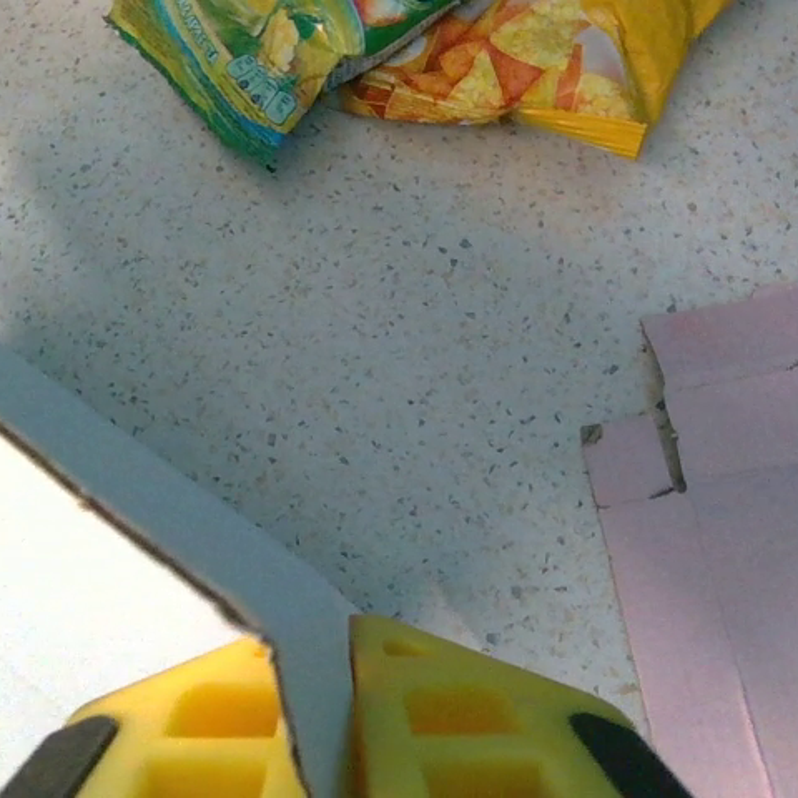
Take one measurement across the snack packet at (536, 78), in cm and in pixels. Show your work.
Real span ≈ 11.9 cm
Endpoints: (358, 78), (672, 78)
Apparent span = 672 − 358 = 314 px
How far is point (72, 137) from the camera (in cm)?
29.4
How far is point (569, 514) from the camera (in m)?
0.220
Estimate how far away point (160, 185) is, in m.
0.279
